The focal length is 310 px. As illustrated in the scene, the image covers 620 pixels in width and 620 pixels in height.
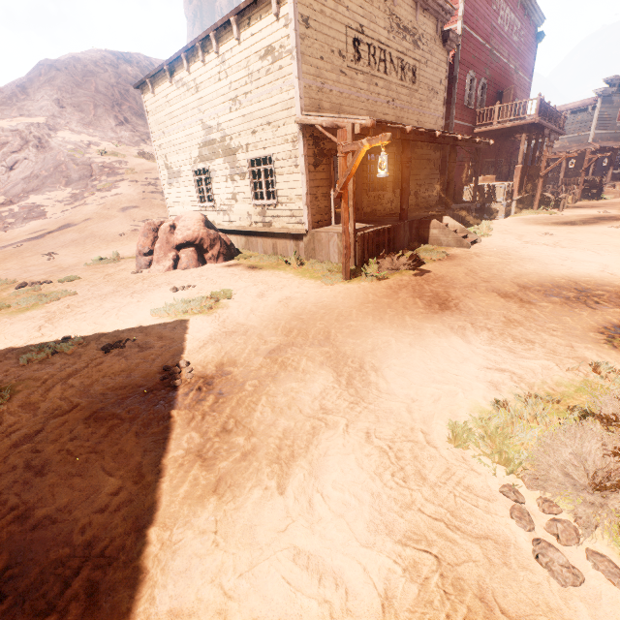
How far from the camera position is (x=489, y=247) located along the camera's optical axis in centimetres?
1044

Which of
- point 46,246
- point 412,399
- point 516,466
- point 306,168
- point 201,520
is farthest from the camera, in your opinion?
point 46,246

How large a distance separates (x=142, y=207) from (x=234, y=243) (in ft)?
46.8

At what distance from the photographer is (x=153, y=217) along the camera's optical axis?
21609mm

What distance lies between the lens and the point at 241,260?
1127cm

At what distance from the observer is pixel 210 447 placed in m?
2.99

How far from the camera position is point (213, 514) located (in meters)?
2.33

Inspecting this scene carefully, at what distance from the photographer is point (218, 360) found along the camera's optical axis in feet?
14.8

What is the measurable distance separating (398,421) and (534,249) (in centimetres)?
951

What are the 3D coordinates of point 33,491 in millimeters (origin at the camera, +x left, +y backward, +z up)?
(2356, -2641, -1547)

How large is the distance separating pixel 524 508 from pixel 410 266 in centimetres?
620

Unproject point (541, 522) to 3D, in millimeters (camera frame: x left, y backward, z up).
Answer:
(-1565, -2100, -1440)

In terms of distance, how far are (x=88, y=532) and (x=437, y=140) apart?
501 inches

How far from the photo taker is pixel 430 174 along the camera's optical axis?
15.3 metres

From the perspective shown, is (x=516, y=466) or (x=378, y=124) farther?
(x=378, y=124)

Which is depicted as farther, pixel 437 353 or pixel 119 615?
pixel 437 353

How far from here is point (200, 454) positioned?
2.90 meters

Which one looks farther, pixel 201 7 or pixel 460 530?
pixel 201 7

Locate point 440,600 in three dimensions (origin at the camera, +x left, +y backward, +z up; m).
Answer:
(-0.72, -1.72, -1.61)

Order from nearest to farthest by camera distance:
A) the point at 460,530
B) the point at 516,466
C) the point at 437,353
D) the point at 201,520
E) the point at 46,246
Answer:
the point at 460,530
the point at 201,520
the point at 516,466
the point at 437,353
the point at 46,246

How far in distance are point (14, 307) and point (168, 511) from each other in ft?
26.8

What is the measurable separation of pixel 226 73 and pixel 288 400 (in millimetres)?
11373

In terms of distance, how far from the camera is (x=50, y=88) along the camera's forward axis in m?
40.4
